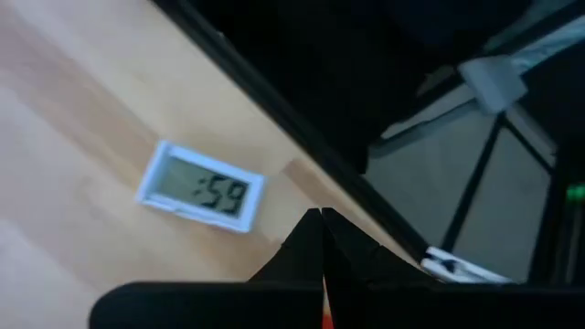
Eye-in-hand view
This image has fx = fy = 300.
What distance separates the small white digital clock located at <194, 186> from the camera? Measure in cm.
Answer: around 15.9 cm
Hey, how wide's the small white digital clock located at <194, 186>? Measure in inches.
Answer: around 1.4 in
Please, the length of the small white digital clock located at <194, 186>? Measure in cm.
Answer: around 6.1 cm
